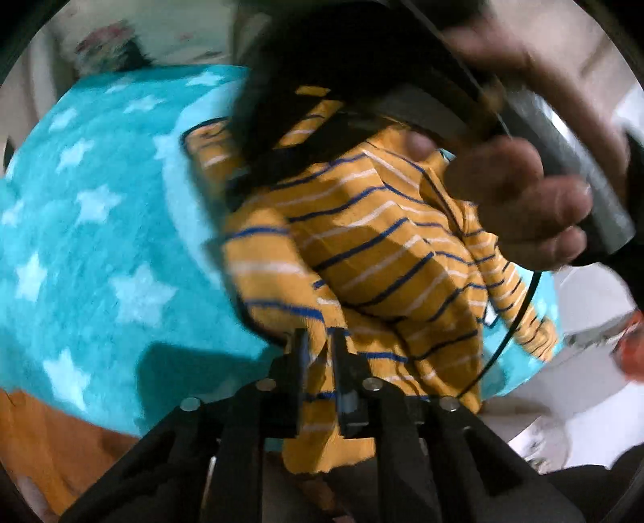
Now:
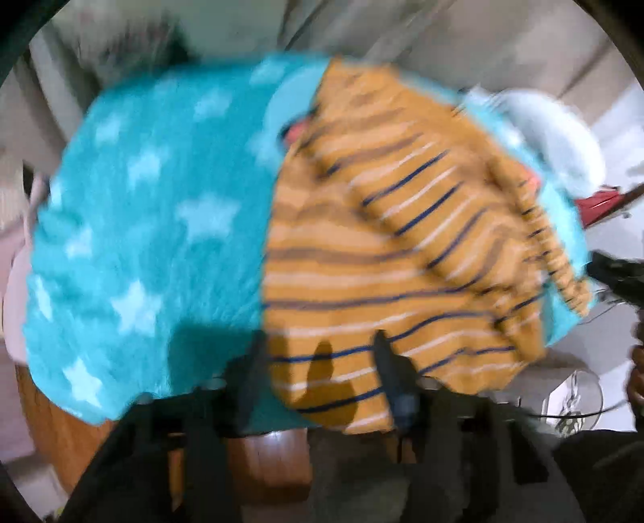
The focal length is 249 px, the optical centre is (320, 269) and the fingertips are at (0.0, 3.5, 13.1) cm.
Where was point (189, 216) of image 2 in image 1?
[84, 200]
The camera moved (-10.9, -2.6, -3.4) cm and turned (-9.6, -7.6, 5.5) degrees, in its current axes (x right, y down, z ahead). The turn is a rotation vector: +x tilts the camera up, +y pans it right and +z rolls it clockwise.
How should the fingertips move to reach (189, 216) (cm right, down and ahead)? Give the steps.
In image 1: (84, 200)
Lens distortion: too large to triangulate
Depth: about 22.7 cm
Right of the camera: about -13.5 cm
Down from the camera: about -5.5 cm
Offset = (right, down, depth) - fingertips = (-13.5, -5.5, 22.7) - (0.0, 3.5, 13.1) = (-13.5, -9.0, 9.6) cm
Between the fingers? no
